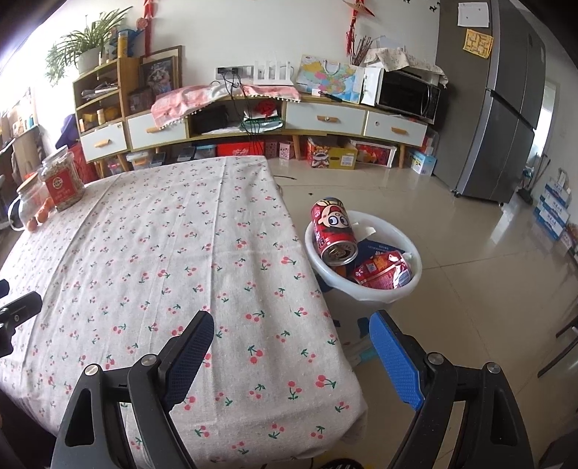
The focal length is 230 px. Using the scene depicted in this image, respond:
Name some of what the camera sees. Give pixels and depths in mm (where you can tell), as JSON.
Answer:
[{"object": "red cartoon can", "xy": [333, 231], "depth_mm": 275}, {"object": "crushed red can", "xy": [383, 270], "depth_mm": 298}, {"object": "grey fridge", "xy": [504, 104]}, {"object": "white bin", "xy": [414, 268], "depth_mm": 305}, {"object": "long sideboard", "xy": [253, 118], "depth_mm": 1150}]

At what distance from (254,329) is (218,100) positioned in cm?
119.4

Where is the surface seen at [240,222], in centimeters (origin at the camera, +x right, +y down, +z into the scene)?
(-7.2, -1.7, 32.9)

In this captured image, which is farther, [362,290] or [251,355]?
[362,290]

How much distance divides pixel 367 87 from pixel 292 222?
50.82 inches

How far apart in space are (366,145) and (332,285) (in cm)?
133.6

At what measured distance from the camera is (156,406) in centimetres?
4.2

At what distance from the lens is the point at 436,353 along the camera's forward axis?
6.4 cm

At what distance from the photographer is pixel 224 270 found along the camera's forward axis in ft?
0.844

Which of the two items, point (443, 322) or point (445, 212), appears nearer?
point (443, 322)

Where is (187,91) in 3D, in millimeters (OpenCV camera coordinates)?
(-580, -832, 1018)

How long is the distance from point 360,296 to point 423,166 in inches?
62.16

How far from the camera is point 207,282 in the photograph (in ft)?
0.792

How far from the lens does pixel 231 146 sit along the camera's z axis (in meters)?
1.251

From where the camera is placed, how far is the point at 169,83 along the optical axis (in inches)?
42.08

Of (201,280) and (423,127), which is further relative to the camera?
(423,127)

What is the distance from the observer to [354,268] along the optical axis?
318 millimetres

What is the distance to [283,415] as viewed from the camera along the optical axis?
0.137 metres
